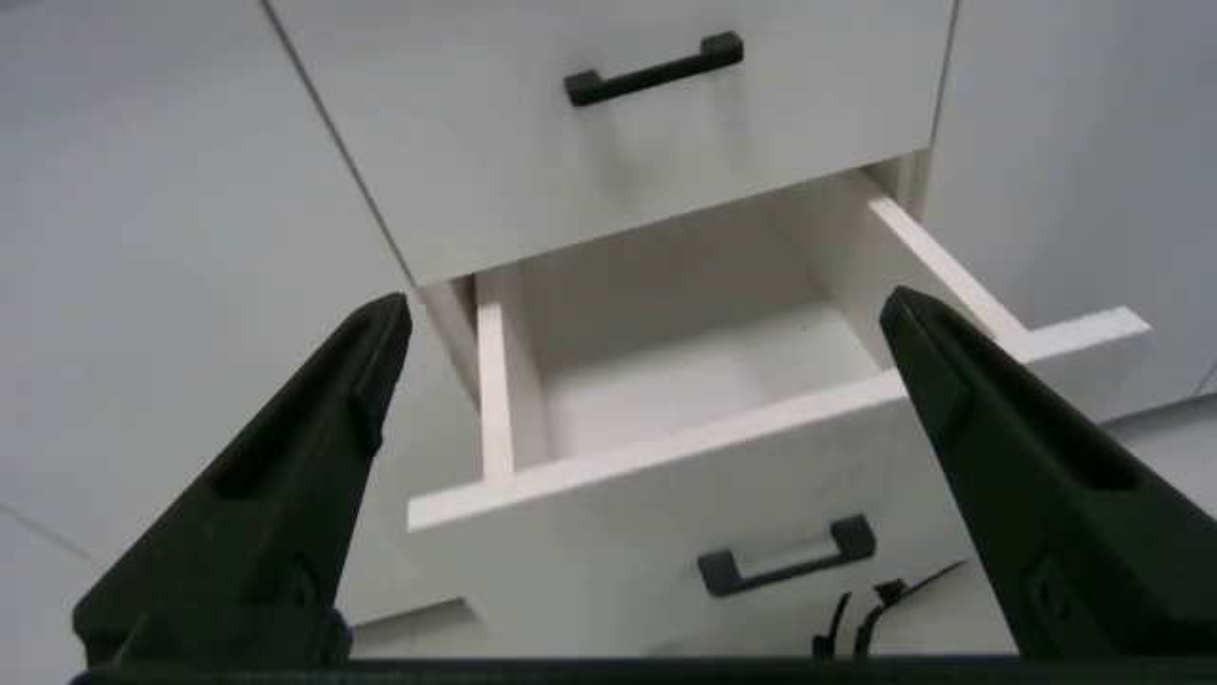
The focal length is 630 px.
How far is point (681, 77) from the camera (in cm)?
35.3
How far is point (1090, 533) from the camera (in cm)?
7.6
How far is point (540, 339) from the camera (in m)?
0.621
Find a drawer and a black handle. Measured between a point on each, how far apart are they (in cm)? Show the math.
Drawer: at (508, 174), depth ~ 39.3 cm
Black handle: at (590, 88), depth ~ 35.0 cm
Offset in the image plane ~ 6.4 cm
Depth offset = 39.3 - 35.0 = 4.3 cm
Straight-line distance = sqrt(offset in the image plane**2 + depth offset**2) = sqrt(6.4**2 + 4.3**2) = 7.7 cm
